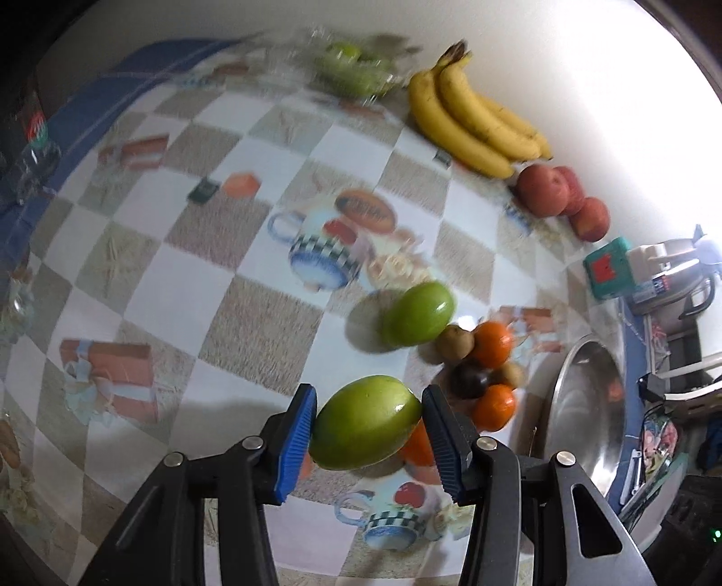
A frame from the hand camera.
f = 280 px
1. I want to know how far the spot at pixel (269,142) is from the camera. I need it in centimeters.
roughly 20.1 cm
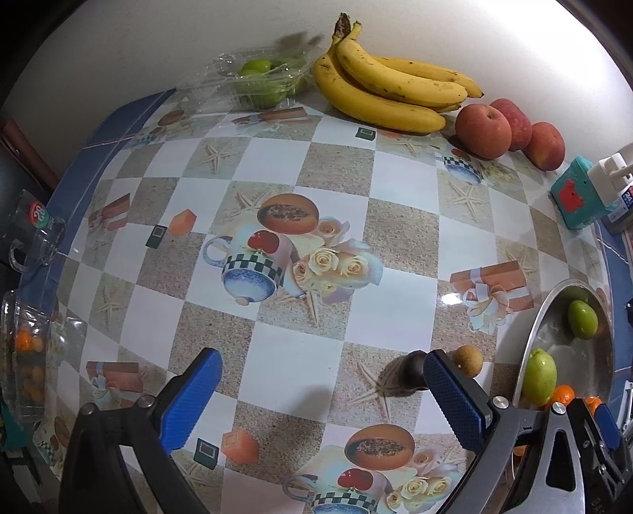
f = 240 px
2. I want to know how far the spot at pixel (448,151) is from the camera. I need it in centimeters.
roughly 22.4 cm
